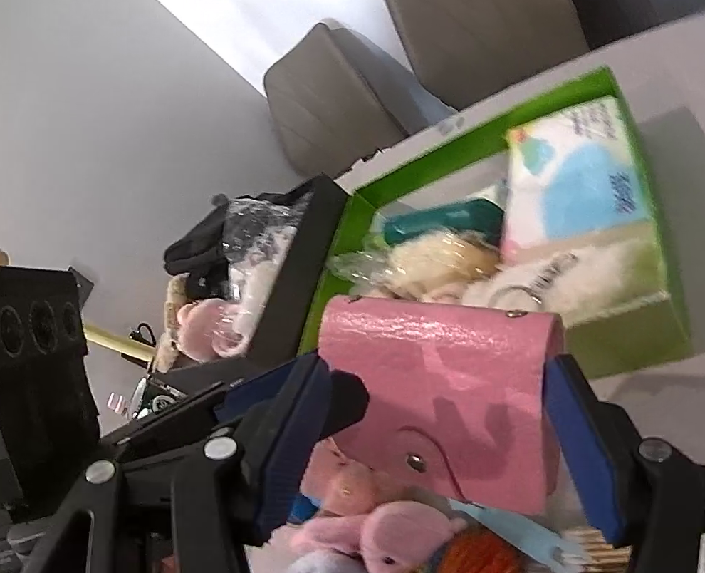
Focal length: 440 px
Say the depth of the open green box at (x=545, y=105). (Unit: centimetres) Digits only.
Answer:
28.9
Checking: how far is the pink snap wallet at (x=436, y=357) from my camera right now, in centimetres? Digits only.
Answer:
12.3
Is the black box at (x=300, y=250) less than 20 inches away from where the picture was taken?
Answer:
yep
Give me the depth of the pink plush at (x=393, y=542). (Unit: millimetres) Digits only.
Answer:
217
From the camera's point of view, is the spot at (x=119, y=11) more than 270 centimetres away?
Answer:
nope
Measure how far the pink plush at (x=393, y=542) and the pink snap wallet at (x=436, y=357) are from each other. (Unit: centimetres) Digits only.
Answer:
15.6
